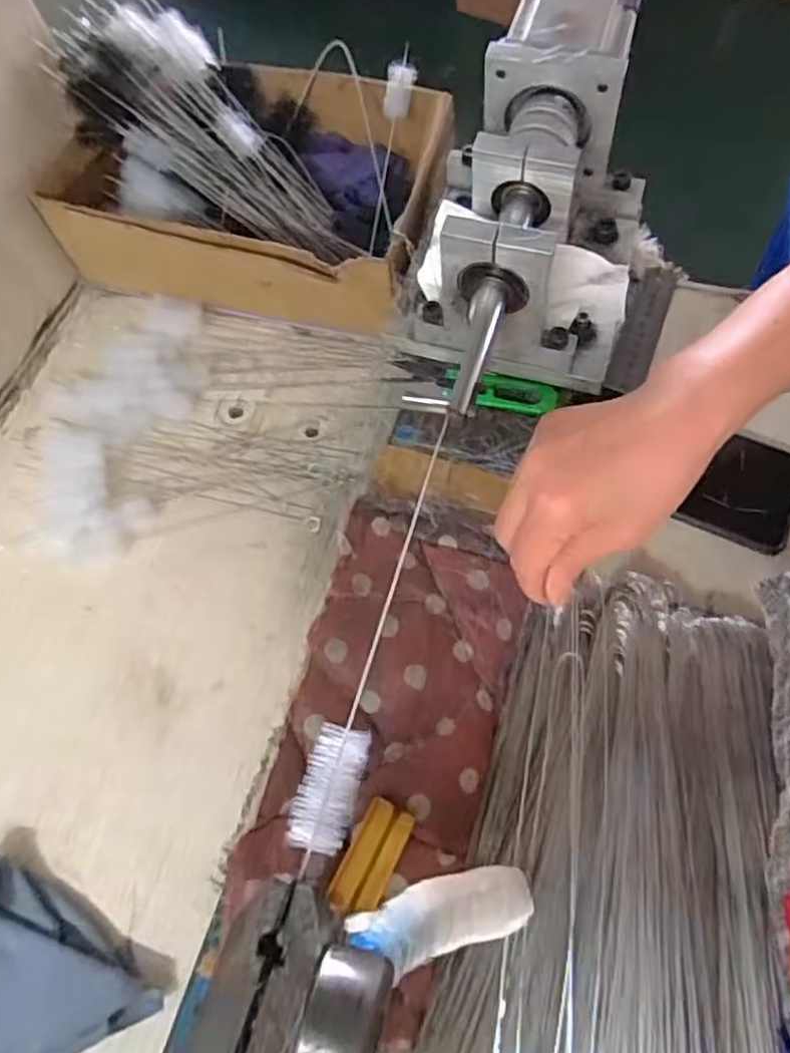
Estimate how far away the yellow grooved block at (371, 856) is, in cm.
33.1
